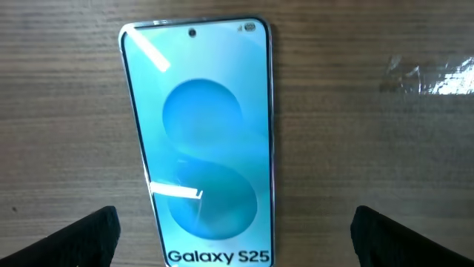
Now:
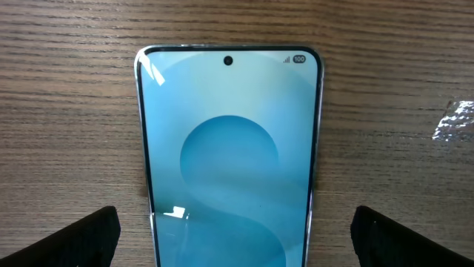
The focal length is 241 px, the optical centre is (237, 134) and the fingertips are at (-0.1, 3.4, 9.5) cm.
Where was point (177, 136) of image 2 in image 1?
[158, 98]
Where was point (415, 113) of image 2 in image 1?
[360, 69]
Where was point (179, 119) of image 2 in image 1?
[158, 83]
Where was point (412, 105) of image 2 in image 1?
[357, 62]
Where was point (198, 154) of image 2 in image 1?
[177, 113]
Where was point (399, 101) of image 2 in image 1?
[345, 60]
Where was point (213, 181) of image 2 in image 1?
[191, 135]
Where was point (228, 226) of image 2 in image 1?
[207, 174]
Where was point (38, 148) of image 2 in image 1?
[53, 117]
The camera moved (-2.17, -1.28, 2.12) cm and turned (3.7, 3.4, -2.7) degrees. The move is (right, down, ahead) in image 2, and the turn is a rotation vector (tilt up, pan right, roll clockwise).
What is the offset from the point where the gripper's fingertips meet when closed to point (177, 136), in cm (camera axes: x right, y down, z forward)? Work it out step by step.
Same point in image 1: (158, 98)
Lens distortion: small
With the camera's turn undone = (158, 98) rotated by (-3.7, -3.4, 2.7) degrees = (144, 109)
Shift in x = 144 - 177 = -33 px
Pixels from centre = 144 - 237 = -93 px
Depth = (focal length * move right - pixels from centre * move ahead) / shift = (241 * (-2.17) - (-93) * 2.12) / (-33) = (-522.97 - (-197.16)) / (-33) = -325.81 / (-33) = 9.9 cm
Right of the camera = (x - centre x) * depth / focal length = (177 - 237) * 9.9 / 241 = -2.5 cm
Down from the camera = (y - centre y) * depth / focal length = (136 - 134) * 9.9 / 241 = 0.1 cm
Offset = (right, down, depth) - fingertips = (-2.5, 0.1, 9.9) - (-0.1, 3.4, 9.5) = (-2.4, -3.3, 0.4) cm
Between the fingers? no
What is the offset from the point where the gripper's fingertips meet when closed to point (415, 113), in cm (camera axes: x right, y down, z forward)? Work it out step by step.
Same point in image 1: (360, 69)
Lens distortion: small
With the camera's turn undone = (360, 69) rotated by (-3.7, -3.4, 2.7) degrees = (343, 92)
Shift in x = 343 - 415 = -72 px
Pixels from centre = 343 - 237 = 106 px
Depth = (focal length * move right - pixels from centre * move ahead) / shift = (241 * (-2.17) - 106 * 2.12) / (-72) = (-522.97 - 224.72) / (-72) = -747.69 / (-72) = 10.4 cm
Right of the camera = (x - centre x) * depth / focal length = (415 - 237) * 10.4 / 241 = 7.7 cm
Down from the camera = (y - centre y) * depth / focal length = (113 - 134) * 10.4 / 241 = -0.9 cm
Offset = (right, down, depth) - fingertips = (7.7, -0.9, 10.4) - (-0.1, 3.4, 9.5) = (7.8, -4.3, 0.9) cm
Between the fingers? no
